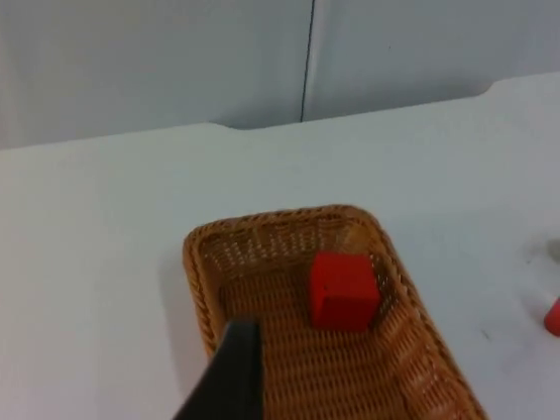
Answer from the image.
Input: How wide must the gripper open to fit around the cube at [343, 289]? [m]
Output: About 0.067 m across.
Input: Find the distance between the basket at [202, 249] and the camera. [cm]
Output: It's roughly 56.5 cm from the lens.
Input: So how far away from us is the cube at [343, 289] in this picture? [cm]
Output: It's roughly 52.9 cm from the lens.
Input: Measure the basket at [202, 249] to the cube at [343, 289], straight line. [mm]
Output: My estimate is 132 mm.
